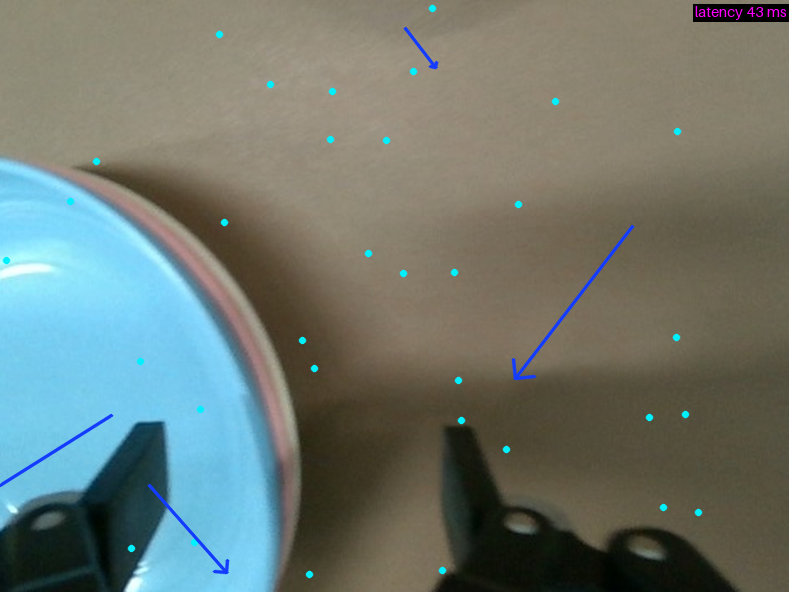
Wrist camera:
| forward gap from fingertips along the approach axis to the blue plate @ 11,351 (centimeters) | 8 |
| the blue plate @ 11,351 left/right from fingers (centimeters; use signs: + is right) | -12 |
